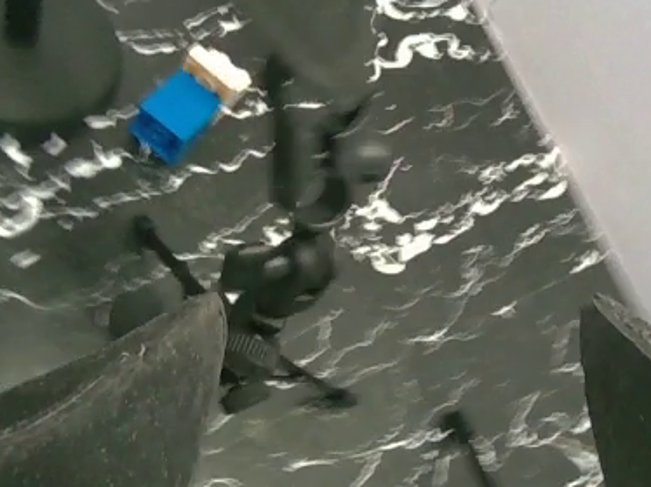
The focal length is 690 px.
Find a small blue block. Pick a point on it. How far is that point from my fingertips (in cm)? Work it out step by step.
Where the fingertips would meet: at (399, 313), depth ≈ 14.9 cm
Small blue block: at (180, 110), depth ≈ 39.2 cm
Forward = object depth - fingertip depth = 39.2 - 14.9 = 24.3 cm
Right of the fingertips ≈ -12.9 cm
Down from the fingertips ≈ -8.4 cm
Straight-line distance = √(forward² + right² + down²) = √(24.3² + (-12.9)² + (-8.4)²) = 28.8 cm
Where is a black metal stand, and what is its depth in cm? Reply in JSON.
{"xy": [13, 49], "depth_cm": 37.0}
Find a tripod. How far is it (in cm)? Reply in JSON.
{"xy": [298, 275], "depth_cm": 20.1}
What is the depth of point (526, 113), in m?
0.59
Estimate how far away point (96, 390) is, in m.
0.09
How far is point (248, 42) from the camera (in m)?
0.47
